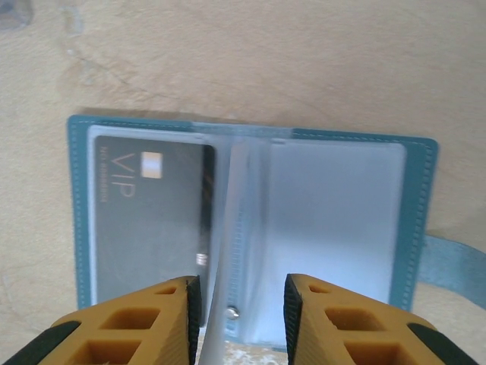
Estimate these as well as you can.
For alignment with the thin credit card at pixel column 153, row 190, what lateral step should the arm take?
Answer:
Left 1.6 in.
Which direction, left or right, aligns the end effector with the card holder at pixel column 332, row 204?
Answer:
Right.
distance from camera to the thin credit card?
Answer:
5.2 in.
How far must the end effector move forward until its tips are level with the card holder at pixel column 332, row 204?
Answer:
1.6 in.
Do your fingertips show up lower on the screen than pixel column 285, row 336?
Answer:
No.
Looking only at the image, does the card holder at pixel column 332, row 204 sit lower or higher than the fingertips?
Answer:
Higher.
